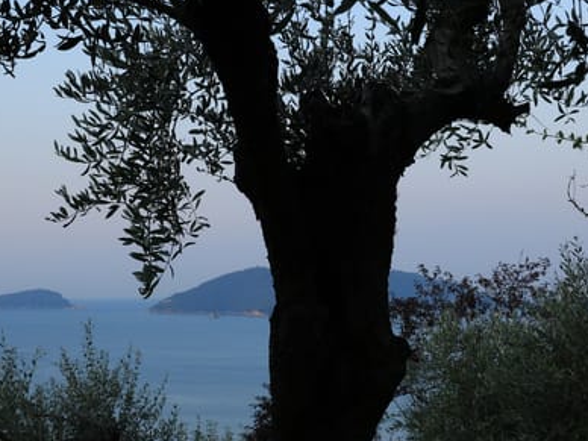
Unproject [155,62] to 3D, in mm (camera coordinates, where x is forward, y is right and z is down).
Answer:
(8000, -1107, -1258)

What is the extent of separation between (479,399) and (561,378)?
179 centimetres

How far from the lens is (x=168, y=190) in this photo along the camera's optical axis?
298 inches

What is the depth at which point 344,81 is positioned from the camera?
7738 mm

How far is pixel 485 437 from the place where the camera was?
49.7 ft

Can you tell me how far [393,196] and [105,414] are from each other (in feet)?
29.1

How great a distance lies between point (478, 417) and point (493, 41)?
8.61 meters

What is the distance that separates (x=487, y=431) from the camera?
50.0 ft

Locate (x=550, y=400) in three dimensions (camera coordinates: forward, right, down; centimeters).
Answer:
(1417, 360, 253)

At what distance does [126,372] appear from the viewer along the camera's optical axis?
1460cm

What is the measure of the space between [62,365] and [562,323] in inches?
289

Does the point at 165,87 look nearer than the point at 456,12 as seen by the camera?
No

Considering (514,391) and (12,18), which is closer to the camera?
(12,18)

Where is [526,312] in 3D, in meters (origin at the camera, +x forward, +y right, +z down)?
(16.30, 3.75, 1.49)

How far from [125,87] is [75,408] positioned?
25.5 ft

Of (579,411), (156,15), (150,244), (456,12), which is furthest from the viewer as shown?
(579,411)

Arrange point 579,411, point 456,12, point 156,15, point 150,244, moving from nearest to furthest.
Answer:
1. point 456,12
2. point 150,244
3. point 156,15
4. point 579,411

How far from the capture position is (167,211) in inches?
295

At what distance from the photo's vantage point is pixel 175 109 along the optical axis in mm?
7926

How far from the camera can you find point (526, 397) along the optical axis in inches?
571

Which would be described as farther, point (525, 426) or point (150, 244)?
point (525, 426)

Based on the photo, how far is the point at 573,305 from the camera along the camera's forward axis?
572 inches

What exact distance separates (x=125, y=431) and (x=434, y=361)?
204 inches
